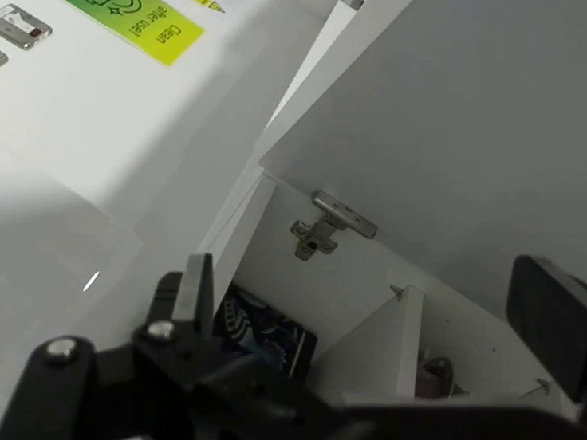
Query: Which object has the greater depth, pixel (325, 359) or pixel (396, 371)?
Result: Pixel (325, 359)
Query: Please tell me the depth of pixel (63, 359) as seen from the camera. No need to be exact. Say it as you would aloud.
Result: Ten centimetres
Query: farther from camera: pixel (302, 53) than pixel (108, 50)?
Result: Yes
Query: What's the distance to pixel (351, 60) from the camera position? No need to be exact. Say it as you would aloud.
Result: Twenty-seven centimetres
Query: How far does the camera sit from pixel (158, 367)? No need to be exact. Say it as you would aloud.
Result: Ten centimetres
